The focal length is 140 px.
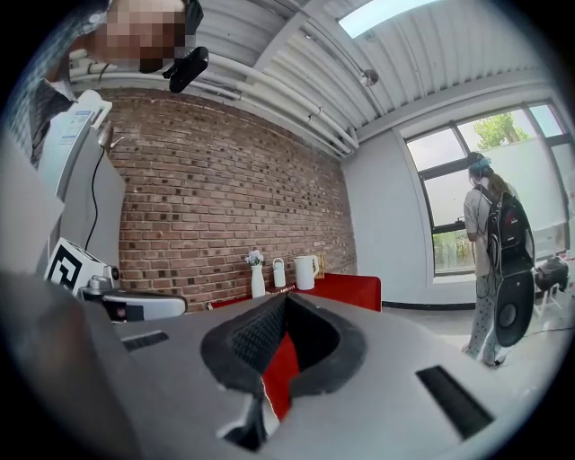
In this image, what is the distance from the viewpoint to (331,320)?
6.3cm

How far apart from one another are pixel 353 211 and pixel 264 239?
1695mm

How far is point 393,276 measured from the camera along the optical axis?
5.236 ft

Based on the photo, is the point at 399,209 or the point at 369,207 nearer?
the point at 399,209

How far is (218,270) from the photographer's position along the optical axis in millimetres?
845

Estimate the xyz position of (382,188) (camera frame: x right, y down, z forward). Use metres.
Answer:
(1.421, -0.600, 1.754)

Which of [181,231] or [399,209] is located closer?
[181,231]

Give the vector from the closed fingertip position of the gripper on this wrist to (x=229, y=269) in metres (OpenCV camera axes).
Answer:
(-0.396, 0.233, 0.785)

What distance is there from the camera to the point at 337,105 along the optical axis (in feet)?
4.68

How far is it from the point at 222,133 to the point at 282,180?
27.86 inches

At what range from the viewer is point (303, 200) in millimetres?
1466

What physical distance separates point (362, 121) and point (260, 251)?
8.072 ft

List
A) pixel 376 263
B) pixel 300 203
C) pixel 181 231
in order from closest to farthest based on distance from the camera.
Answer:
pixel 181 231, pixel 300 203, pixel 376 263

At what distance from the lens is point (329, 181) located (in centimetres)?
188.5

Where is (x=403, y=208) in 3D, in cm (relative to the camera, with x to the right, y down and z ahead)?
(160.2, -26.7, 152.6)

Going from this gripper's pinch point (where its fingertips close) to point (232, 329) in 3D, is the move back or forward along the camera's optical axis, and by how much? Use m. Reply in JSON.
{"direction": "back", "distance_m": 0.052}

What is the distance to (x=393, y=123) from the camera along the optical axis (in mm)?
1412

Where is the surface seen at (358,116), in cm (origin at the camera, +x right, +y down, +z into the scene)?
(110.2, -172.2, 159.7)

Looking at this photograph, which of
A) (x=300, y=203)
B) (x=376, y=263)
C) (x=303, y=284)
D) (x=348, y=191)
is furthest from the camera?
(x=348, y=191)

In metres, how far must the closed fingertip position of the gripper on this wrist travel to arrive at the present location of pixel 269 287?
0.99

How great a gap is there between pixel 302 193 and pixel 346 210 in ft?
3.23

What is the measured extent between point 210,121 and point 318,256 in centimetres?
159.0

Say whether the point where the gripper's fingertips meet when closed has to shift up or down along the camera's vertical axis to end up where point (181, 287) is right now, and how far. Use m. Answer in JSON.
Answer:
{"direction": "down", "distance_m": 0.311}

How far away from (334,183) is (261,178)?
1266 millimetres

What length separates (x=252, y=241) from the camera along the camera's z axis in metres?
1.03

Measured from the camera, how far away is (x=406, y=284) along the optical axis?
1444 mm

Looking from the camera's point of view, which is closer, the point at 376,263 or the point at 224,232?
the point at 224,232
